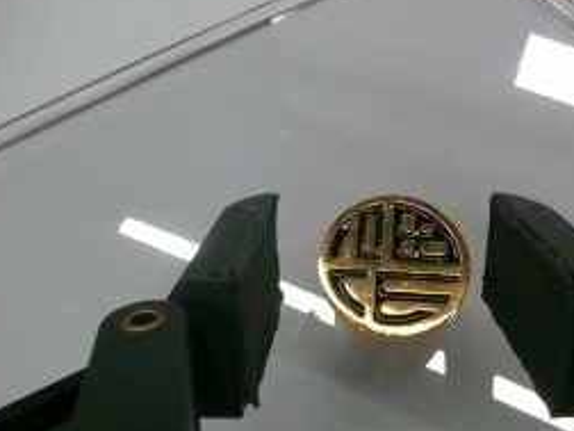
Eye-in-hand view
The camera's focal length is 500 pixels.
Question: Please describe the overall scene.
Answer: A round, gold-coloured object with a dark, character-like design on its top rests on a glossy grey surface. Two dark gripper jaws stand on either side of it. Bright patches of light are reflected in the surface around them.

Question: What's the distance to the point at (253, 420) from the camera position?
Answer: Looks like 13 cm.

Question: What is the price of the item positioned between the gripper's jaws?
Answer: The photo cannot show its price.

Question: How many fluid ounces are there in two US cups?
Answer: Two US cups contain 16 US fluid ounces.

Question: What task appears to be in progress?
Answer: The gripper appears to be positioned to grasp a small round, gold-coloured object.

